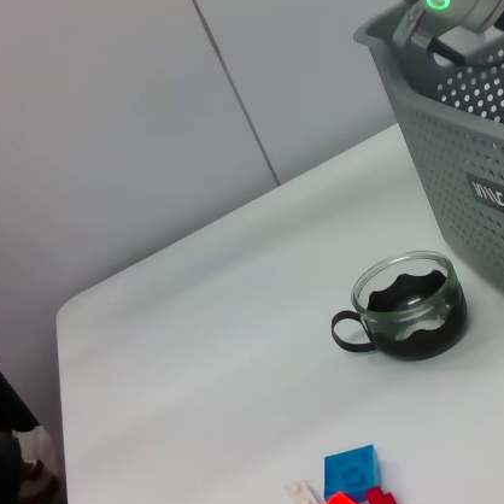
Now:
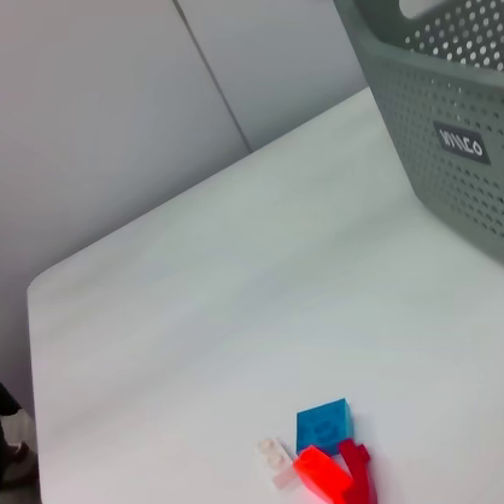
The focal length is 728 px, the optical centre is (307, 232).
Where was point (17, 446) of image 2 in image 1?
[32, 463]
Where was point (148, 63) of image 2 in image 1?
[183, 97]
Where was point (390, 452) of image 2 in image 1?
[417, 502]
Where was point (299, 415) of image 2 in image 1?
[327, 459]
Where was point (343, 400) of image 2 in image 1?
[370, 447]
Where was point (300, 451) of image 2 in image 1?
[329, 497]
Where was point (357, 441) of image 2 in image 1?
[385, 489]
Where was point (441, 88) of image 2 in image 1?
[476, 144]
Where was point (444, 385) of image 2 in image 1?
[471, 435]
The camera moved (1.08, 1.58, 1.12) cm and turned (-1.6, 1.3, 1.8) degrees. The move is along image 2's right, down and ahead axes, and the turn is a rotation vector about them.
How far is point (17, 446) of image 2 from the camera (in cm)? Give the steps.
Match in image 1: (32, 463)
Lens distortion: small
Corrected for the turn = (32, 463) rotated by (1.6, -1.3, -1.8) degrees = (23, 451)
Parallax in x = 23 - 17 = 6 px, too small to triangulate
Depth by eye ≈ 168.8 cm
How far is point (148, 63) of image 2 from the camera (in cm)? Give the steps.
Match in image 1: (183, 97)
Lens distortion: small
Corrected for the turn = (183, 97) rotated by (1.6, -1.3, -1.8) degrees = (161, 80)
Parallax in y = 80 - 63 = 17 px
Pixels from centre = 80 - 232 = -152 px
Depth = (focal length × move down - pixels from centre × move ahead) / parallax = (728 × 1.58 - (-152) × 1.12) / 17 = (1150.24 - (-170.24)) / 17 = 1320.48 / 17 = 77.7 cm
